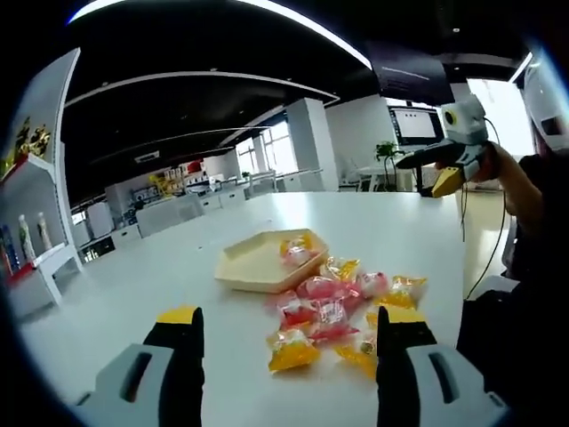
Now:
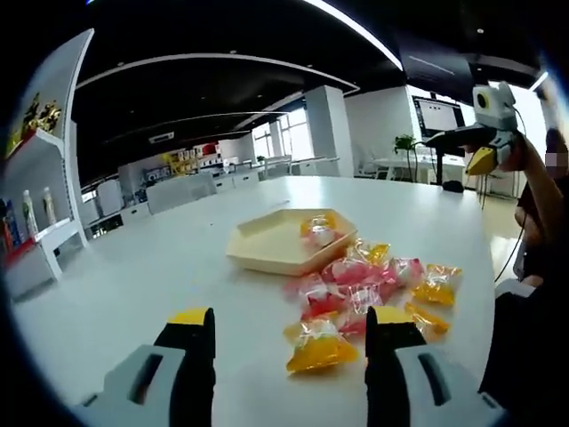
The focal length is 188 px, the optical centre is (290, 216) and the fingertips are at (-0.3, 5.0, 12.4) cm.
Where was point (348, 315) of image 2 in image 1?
[318, 324]
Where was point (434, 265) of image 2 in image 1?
[399, 277]
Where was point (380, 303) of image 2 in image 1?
[345, 314]
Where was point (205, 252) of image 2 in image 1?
[196, 274]
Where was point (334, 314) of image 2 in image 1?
[307, 324]
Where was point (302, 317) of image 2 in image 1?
[280, 327]
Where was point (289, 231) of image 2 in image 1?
[270, 252]
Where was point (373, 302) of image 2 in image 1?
[338, 314]
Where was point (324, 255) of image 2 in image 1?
[300, 274]
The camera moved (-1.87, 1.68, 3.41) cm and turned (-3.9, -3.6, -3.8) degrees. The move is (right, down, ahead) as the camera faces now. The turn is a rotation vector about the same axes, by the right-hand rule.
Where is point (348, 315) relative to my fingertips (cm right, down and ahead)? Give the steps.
Match in image 1: (318, 324)
Lens distortion: too large to triangulate
Depth by eye ≈ 14.3 cm
Right of the camera ≈ 5.0 cm
Down from the camera ≈ 8.6 cm
From the fingertips = (right, down, depth) - fingertips = (5.0, 8.6, 14.3) - (-0.3, 5.0, 12.4) = (5.3, 3.6, 1.9) cm
Between the fingers? no
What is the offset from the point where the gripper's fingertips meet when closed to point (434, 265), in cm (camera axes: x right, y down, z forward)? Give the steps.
Match in image 1: (399, 277)
Lens distortion: too large to triangulate
Depth by eye ≈ 16.7 cm
Right of the camera ≈ 16.9 cm
Down from the camera ≈ 5.7 cm
From the fingertips = (right, down, depth) - fingertips = (16.9, 5.7, 16.7) - (-0.3, 5.0, 12.4) = (17.2, 0.7, 4.3) cm
Between the fingers? no
